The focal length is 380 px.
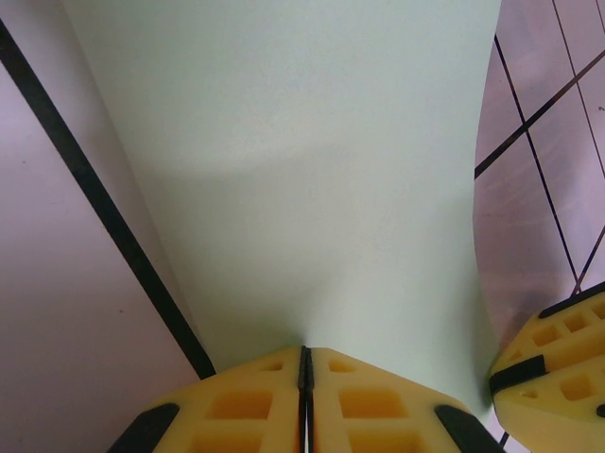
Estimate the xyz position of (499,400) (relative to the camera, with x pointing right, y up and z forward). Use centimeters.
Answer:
(7.3, -6.3, 13.5)

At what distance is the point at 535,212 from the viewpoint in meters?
0.193

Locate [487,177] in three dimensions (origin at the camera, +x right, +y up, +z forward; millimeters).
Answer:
(84, 23, 168)

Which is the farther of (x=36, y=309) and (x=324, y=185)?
(x=324, y=185)

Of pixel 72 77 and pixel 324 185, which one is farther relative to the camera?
pixel 324 185

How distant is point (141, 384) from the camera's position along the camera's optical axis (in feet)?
0.250

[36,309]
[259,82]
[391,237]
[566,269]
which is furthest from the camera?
[566,269]

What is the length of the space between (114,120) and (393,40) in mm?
106

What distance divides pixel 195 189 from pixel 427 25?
0.126 m

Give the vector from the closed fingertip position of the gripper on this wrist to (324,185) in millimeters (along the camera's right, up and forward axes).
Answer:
(6, 47, 16)

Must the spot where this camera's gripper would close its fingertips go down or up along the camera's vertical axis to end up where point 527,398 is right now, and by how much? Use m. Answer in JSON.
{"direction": "down", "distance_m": 0.025}

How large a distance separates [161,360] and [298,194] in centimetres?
5.3

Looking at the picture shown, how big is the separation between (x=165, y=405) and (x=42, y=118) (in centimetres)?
5.8

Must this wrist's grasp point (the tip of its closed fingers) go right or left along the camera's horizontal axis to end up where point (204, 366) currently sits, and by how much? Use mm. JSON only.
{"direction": "left", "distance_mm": 23}

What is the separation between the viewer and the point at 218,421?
5.9 cm

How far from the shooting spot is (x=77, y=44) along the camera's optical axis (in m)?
0.075

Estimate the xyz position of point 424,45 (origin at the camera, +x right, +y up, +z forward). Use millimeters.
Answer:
(50, 74, 150)

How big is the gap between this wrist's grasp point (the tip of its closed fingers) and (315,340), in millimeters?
10

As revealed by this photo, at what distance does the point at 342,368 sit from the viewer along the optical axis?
79 mm

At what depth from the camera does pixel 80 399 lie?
7.0cm

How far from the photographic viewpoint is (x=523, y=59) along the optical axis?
204 millimetres

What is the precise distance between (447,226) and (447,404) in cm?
9.3

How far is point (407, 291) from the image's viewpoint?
0.417ft

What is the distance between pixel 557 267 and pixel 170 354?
0.209m

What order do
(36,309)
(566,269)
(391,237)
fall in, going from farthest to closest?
(566,269) → (391,237) → (36,309)

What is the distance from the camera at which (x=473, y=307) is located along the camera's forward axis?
5.92 inches

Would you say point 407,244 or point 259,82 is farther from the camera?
point 407,244
